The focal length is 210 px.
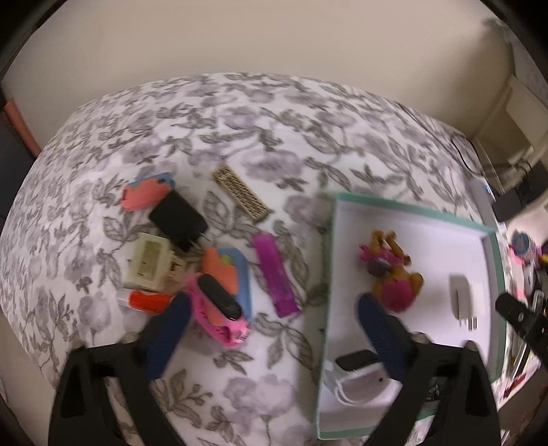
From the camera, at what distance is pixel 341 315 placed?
181 millimetres

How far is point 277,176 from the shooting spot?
0.247m

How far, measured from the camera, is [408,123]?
0.319m

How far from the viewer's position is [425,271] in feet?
0.648

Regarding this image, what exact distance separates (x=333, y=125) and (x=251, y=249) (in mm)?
235

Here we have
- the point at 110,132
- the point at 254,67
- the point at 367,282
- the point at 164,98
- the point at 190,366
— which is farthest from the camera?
the point at 254,67

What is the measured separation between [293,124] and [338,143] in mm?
72

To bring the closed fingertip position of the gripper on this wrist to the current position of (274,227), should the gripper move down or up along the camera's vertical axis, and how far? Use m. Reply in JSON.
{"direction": "up", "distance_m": 0.043}

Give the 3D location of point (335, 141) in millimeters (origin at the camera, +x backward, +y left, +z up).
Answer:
(-275, -91, 138)

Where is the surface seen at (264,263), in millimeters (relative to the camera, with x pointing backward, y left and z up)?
(-196, 8, -25)

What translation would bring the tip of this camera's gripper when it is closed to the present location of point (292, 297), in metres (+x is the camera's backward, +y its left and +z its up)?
(-0.052, -0.017, -0.020)

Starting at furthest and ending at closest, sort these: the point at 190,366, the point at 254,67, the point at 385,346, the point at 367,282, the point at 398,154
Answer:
the point at 254,67 → the point at 398,154 → the point at 367,282 → the point at 190,366 → the point at 385,346

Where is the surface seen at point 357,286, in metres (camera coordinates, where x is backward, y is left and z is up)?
(-0.192, -0.083, -0.050)

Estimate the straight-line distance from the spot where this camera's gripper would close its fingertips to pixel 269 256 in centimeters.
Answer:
7.0

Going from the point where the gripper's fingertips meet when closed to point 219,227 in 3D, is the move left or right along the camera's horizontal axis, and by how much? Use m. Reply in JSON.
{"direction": "left", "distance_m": 0.056}

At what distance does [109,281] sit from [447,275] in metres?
0.411

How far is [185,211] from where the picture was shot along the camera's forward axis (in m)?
0.194

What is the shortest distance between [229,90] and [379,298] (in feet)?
1.401

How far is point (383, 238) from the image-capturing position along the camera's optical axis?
191 mm

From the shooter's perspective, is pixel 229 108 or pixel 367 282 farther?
pixel 229 108

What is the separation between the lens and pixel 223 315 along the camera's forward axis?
0.142 meters

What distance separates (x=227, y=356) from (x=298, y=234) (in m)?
0.140

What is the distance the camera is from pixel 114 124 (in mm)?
315

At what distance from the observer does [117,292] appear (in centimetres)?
17.0

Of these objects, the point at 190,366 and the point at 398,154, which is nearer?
the point at 190,366

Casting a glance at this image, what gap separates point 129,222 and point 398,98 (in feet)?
1.942

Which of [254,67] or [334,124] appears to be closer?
[334,124]
